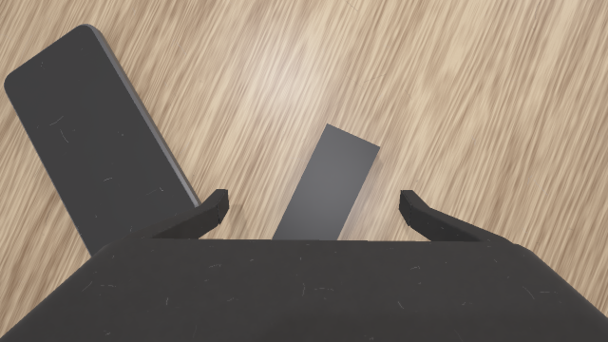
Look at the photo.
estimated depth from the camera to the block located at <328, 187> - 0.170 metres
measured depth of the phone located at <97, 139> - 0.198 metres
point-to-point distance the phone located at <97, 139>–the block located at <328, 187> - 0.147 metres
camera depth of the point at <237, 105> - 0.199 metres
